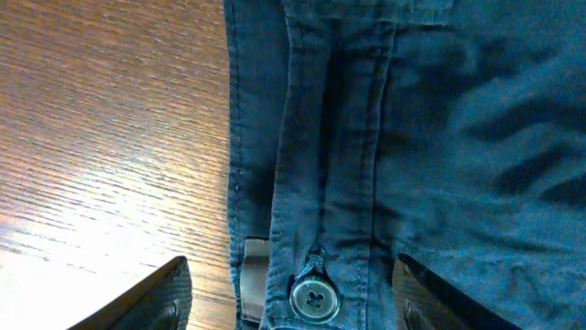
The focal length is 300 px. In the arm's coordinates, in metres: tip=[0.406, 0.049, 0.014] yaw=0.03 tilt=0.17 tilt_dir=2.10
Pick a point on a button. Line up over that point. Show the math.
Button: at (314, 301)
Going straight down, the gripper lands at: (294, 250)
Offset right in the picture ~ 0.007 m
Offset up in the picture ~ -0.021 m
Picture right, in the arm's axes = (cos(yaw), sin(yaw)) = (cos(0.03), sin(0.03)) = (1.000, 0.030)
Picture up, in the arm's axes = (-sin(yaw), cos(yaw)) = (-0.030, 1.000)
Move = offset right * picture right + offset up * picture up = 0.007 * (1.000, 0.030) + (-0.021) * (-0.030, 1.000) = (0.008, -0.021) m
Target = tip + move = (0.406, 0.049) + (0.008, -0.021) = (0.414, 0.028) m
Length of the move = sqrt(0.008**2 + (-0.021)**2) = 0.022 m
Lined up already (within 0.02 m)? 0.022 >= 0.02, so no
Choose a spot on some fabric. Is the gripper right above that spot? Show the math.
Fabric: at (407, 100)
Going straight down, the gripper lands at: (294, 250)
Offset right in the picture ~ 0.035 m
Offset up in the picture ~ 0.052 m
Picture right, in the arm's axes = (cos(yaw), sin(yaw)) = (cos(0.03), sin(0.03)) = (1.000, 0.030)
Picture up, in the arm's axes = (-sin(yaw), cos(yaw)) = (-0.030, 1.000)
Move = offset right * picture right + offset up * picture up = 0.035 * (1.000, 0.030) + 0.052 * (-0.030, 1.000) = (0.033, 0.053) m
Target = tip + move = (0.406, 0.049) + (0.033, 0.053) = (0.439, 0.102) m
Length of the move = sqrt(0.033**2 + 0.053**2) = 0.062 m
Lined up (within 0.02 m)? 0.062 >= 0.02, so no
